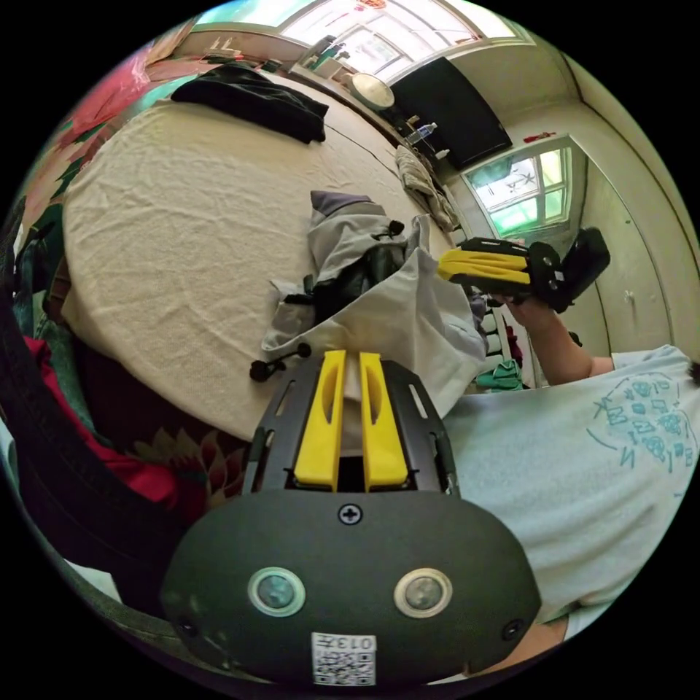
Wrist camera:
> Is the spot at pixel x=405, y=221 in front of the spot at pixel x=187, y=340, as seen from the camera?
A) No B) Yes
A
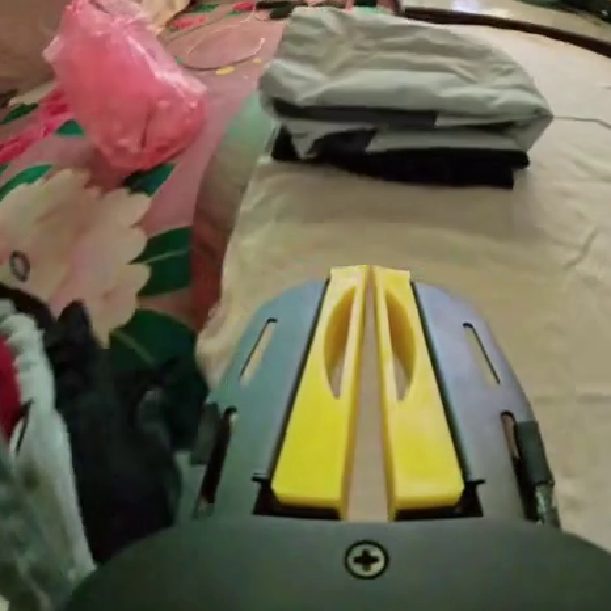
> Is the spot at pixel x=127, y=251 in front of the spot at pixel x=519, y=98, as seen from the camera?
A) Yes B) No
B
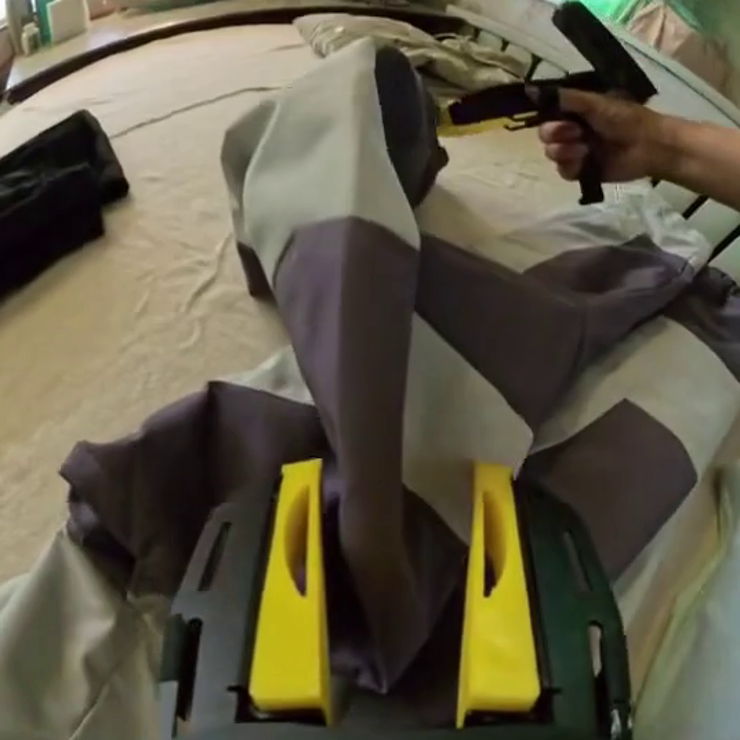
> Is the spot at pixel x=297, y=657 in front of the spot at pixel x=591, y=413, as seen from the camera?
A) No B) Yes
B
